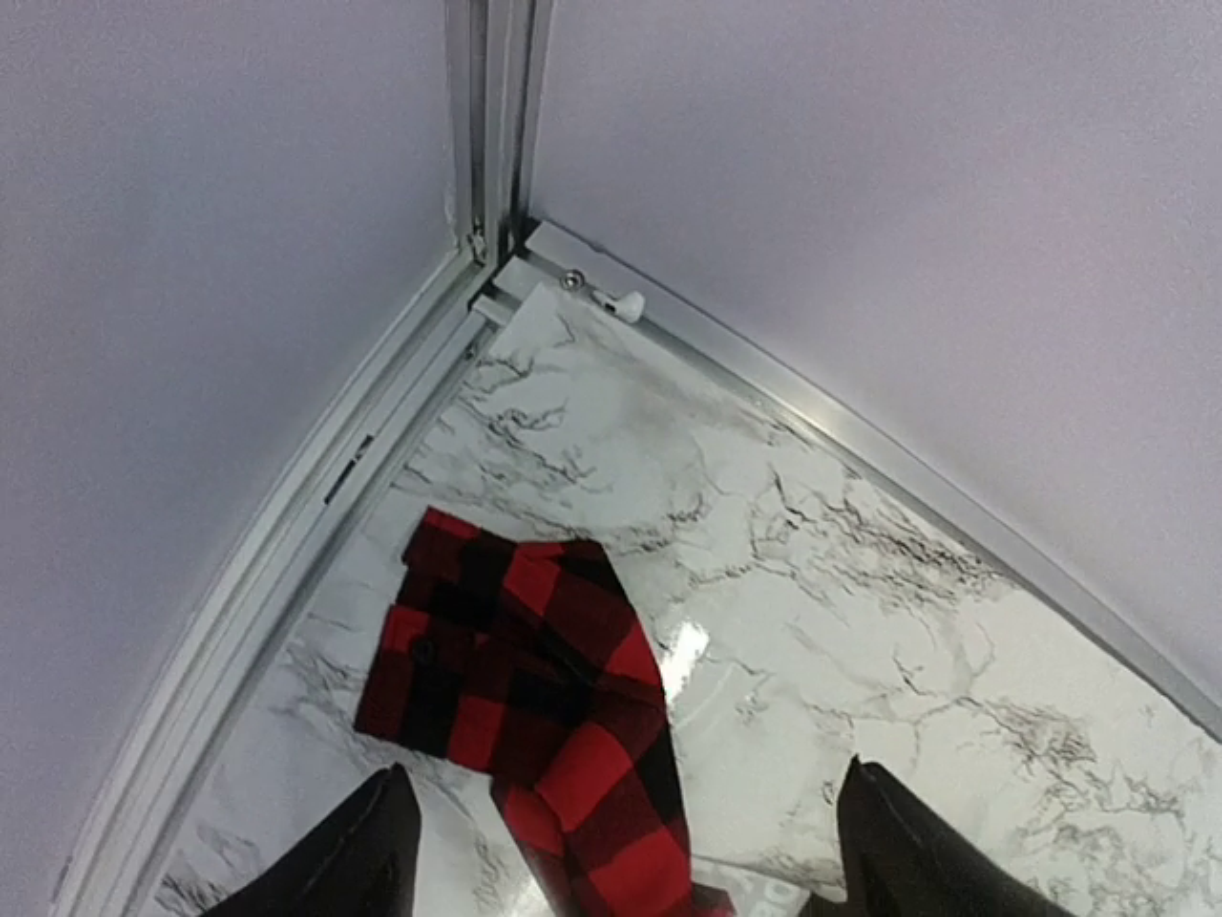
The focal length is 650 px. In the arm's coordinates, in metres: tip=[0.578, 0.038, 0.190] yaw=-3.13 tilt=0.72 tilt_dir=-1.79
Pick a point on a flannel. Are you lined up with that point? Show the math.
Flannel: at (516, 669)
Going straight down, the gripper lands at: (552, 708)
Error right in the picture ≈ -0.015 m
Error up in the picture ≈ 0.016 m
Picture right, in the arm's axes = (cos(yaw), sin(yaw)) = (cos(-3.13), sin(-3.13)) = (-1.000, -0.012)
Picture up, in the arm's axes = (-sin(yaw), cos(yaw)) = (0.012, -1.000)
Move = error right · picture right + error up · picture up = -0.015 · (-1.000, -0.012) + 0.016 · (0.012, -1.000) = (0.015, -0.016) m
Target = tip + move = (0.578, 0.038) + (0.015, -0.016) = (0.593, 0.022) m
Length of the move = √(0.015² + (-0.016)²) = 0.022 m
Lined up (within 0.02 m)? 0.022 ≥ 0.02, so no
